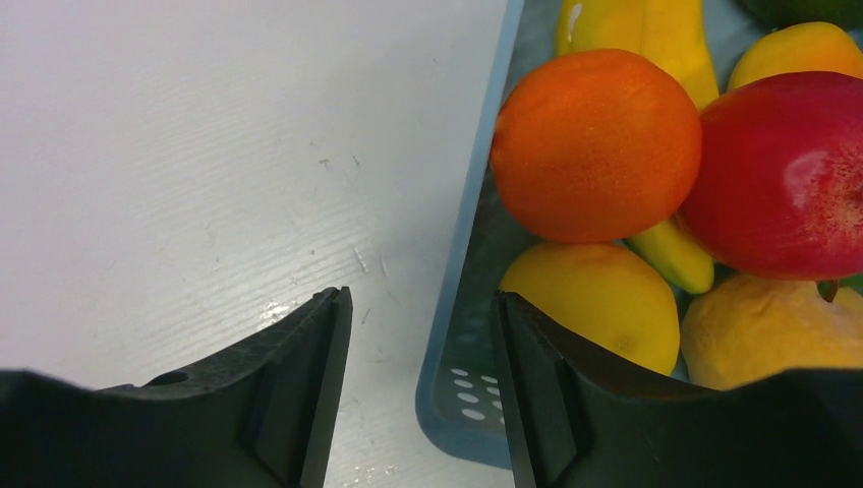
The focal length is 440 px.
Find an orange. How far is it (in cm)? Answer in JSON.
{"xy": [597, 129], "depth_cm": 13.7}
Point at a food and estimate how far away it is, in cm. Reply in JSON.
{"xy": [585, 282], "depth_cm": 16.5}
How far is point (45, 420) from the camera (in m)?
0.04
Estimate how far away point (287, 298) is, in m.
0.23
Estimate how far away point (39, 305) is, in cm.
22.2
